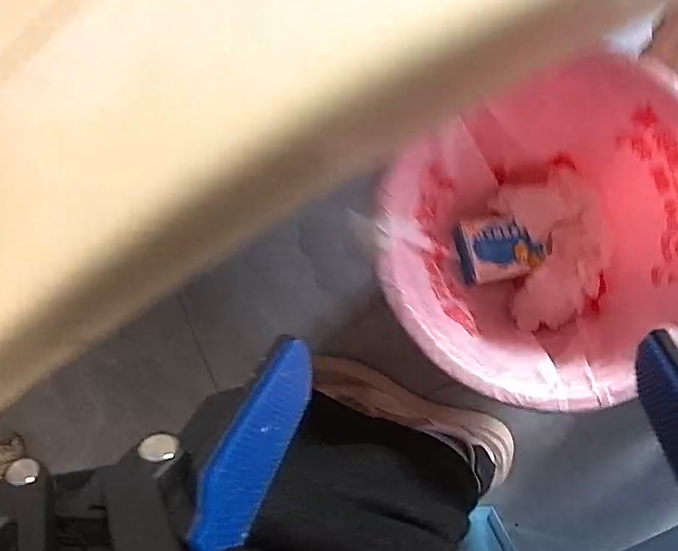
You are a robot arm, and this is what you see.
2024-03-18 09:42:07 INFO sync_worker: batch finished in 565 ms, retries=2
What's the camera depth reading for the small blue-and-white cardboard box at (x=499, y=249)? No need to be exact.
53 centimetres
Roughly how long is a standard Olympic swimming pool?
A standard Olympic swimming pool is 50 metres long.
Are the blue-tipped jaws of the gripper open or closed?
The gripper is open, with its blue jaws spread wide apart.
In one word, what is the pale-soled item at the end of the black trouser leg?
Shoe
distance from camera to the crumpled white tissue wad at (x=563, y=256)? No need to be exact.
53 centimetres
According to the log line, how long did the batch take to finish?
The batch took 565 ms to finish.
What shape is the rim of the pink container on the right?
Round, like a circle
